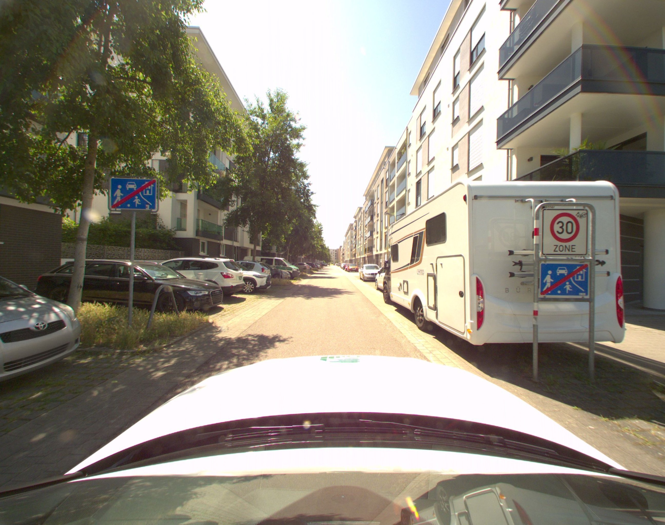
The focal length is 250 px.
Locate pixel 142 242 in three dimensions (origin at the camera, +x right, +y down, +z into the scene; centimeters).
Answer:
(-1161, -107, 1484)

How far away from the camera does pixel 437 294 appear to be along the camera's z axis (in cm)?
460

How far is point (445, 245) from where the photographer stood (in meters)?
4.31

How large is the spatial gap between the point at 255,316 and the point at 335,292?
20.5ft

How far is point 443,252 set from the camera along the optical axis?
14.5 feet

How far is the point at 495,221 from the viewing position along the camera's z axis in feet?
12.3

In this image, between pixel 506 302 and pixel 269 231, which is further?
pixel 269 231

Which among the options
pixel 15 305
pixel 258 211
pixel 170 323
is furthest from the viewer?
pixel 258 211

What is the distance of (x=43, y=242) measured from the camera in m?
9.26

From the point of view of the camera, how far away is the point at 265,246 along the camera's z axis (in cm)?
4072

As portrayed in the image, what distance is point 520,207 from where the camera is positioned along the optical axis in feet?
12.1

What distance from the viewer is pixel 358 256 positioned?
230 ft

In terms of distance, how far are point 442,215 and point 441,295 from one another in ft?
4.90

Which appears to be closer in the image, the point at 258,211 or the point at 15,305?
the point at 15,305

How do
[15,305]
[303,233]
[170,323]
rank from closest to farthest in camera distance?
[15,305]
[170,323]
[303,233]

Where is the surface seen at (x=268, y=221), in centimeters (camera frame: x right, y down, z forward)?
(-535, -308, 1939)

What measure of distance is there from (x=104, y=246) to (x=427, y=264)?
50.2ft

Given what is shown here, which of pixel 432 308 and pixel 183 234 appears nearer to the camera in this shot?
pixel 432 308

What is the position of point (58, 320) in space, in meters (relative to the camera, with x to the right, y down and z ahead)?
(-3.85, 0.81, 3.43)

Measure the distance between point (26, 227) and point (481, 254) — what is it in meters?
14.0

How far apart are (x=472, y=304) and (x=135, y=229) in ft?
66.0

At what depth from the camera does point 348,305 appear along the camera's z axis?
29.4 ft

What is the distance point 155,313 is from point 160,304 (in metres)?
0.88
